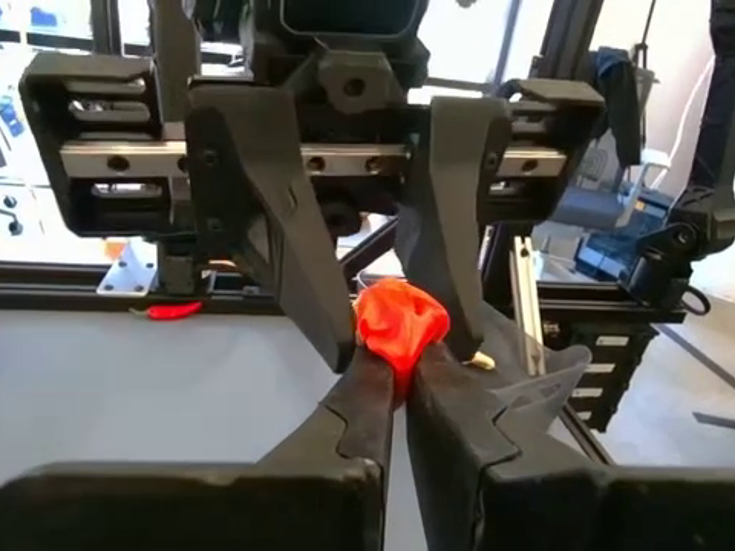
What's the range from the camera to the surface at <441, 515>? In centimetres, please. 7.3 cm.
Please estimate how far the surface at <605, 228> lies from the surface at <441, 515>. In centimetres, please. 246.7 cm.
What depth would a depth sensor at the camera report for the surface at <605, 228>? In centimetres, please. 228.1 cm.
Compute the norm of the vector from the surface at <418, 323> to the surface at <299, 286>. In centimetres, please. 3.8 cm.
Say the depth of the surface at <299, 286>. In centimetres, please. 13.2 cm.
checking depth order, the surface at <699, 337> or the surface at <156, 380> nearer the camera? The surface at <156, 380>.
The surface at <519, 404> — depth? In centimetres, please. 36.4 cm.
